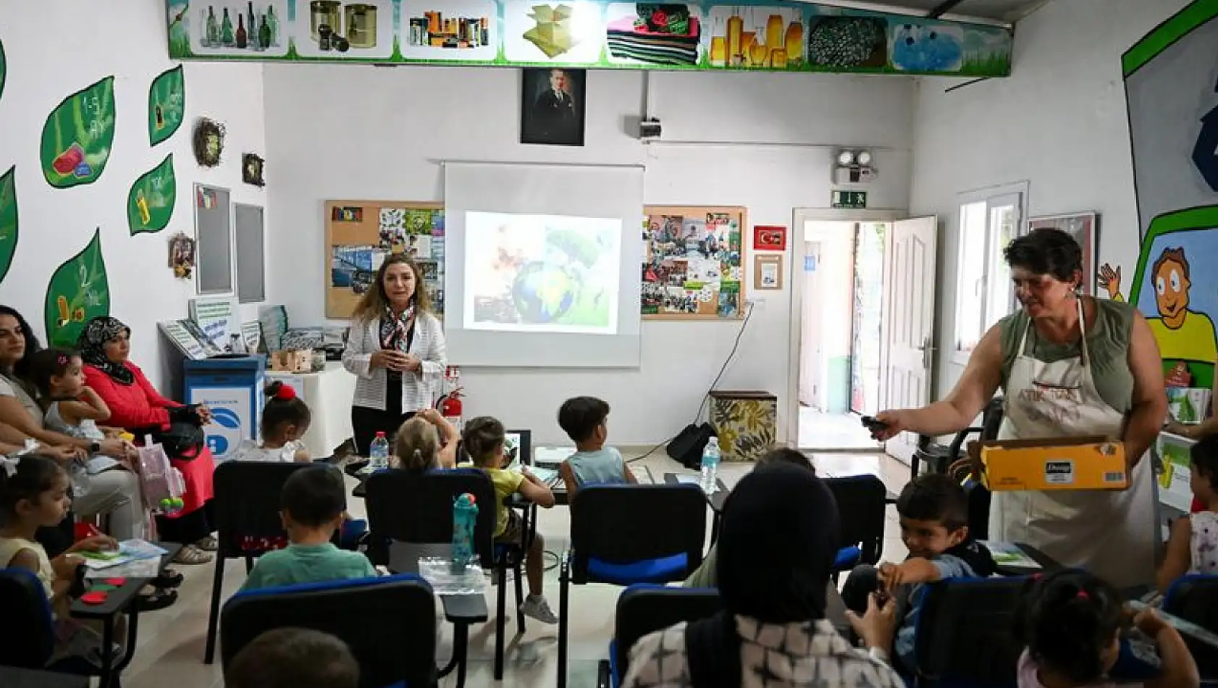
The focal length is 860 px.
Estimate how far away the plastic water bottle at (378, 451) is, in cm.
364.3
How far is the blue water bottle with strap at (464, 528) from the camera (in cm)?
279.5
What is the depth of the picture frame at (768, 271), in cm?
696.9
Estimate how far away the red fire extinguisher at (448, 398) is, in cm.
466.8
